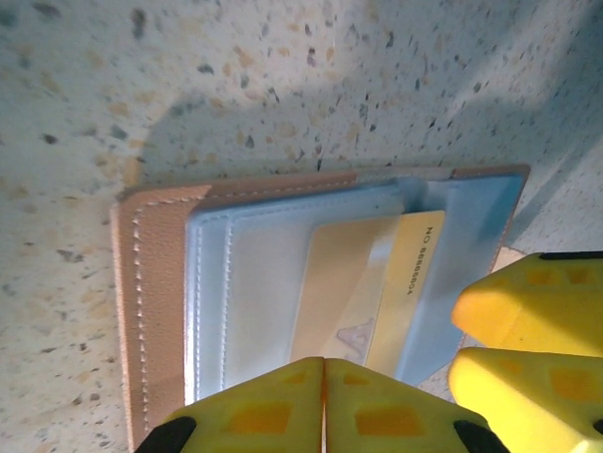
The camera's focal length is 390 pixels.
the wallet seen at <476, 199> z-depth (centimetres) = 13.8
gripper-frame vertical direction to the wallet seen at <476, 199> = up
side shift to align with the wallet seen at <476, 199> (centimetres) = 5.4 right
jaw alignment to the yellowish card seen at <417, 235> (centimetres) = 2.9 right, 1.8 up
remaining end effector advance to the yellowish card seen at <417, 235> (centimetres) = 4.1
